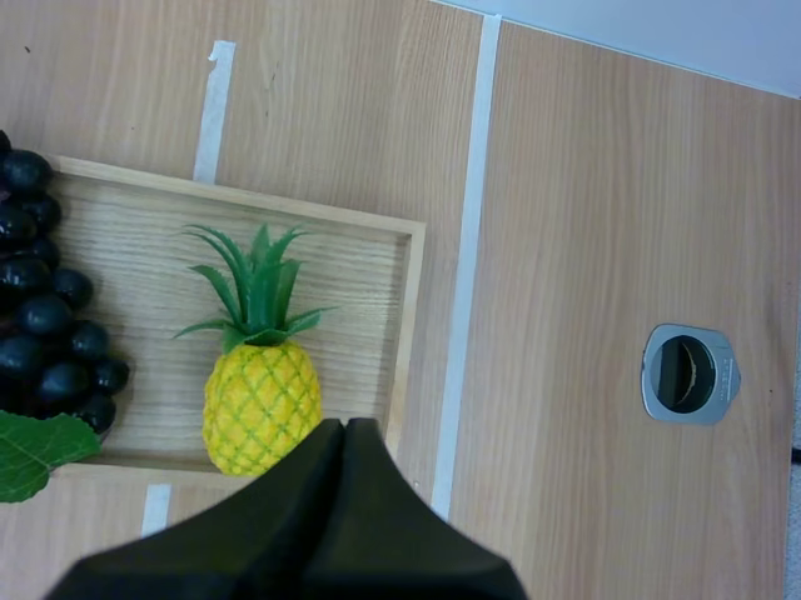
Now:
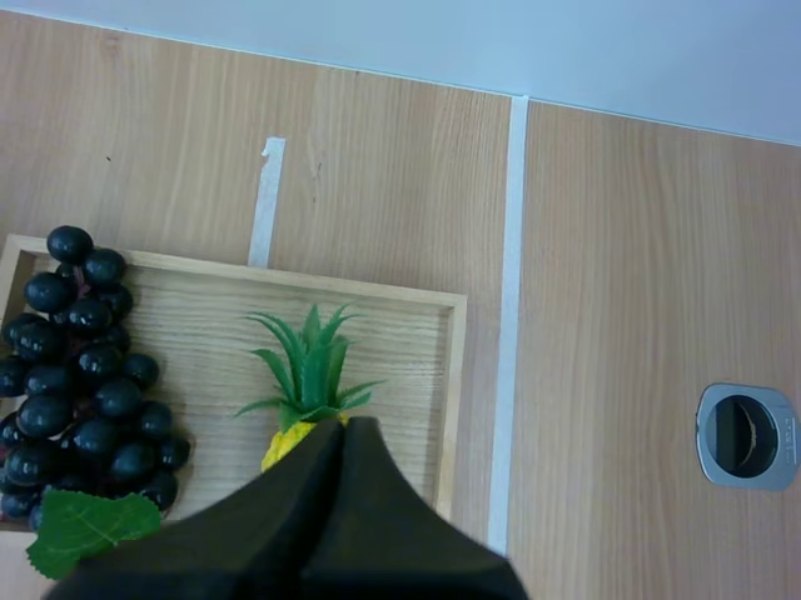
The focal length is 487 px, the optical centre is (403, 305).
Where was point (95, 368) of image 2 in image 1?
[17, 281]
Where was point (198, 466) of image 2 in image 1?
[138, 391]
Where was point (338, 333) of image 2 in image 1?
[289, 255]
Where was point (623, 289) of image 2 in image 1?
[584, 226]
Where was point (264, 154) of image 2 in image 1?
[211, 59]
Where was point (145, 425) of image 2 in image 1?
[77, 345]
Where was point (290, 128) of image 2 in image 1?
[241, 31]
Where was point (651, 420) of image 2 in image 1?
[600, 357]
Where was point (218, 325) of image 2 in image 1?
[159, 244]
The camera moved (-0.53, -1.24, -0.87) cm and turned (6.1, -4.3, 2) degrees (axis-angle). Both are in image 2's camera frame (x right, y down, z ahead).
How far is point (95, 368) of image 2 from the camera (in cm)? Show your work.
Match in image 1: (17, 281)
Lens distortion: small
Corrected for the turn = (17, 281) rotated by (-6.1, 4.3, -2) degrees = (73, 345)
Parallax in y = 345 - 368 = -23 px
Pixels from centre = 345 - 305 = 40 px
Depth = (focal length × move down - pixels from centre × move ahead) / parallax = (487 × (-1.24) - 40 × (-0.87)) / (-23) = (-603.88 - (-34.8)) / (-23) = -569.08 / (-23) = 24.7 cm
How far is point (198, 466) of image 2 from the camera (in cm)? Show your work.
Match in image 1: (138, 391)
Lens distortion: small
Corrected for the turn = (138, 391) rotated by (-6.1, 4.3, -2) degrees = (182, 450)
Parallax in x = 182 - 198 = -16 px
Pixels from centre = 182 - 403 = -221 px
Depth = (focal length × move right - pixels from centre × move ahead) / parallax = (487 × (-0.53) - (-221) × (-0.87)) / (-16) = (-258.11 - 192.27) / (-16) = -450.38 / (-16) = 28.1 cm
